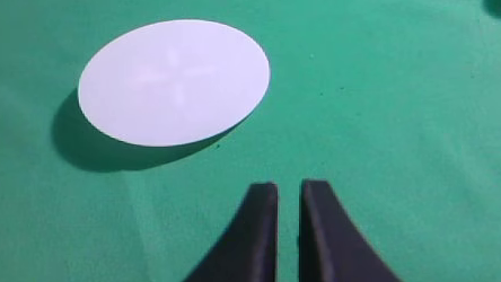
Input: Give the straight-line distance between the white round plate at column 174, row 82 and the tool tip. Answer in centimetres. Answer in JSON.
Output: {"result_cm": 24.1}
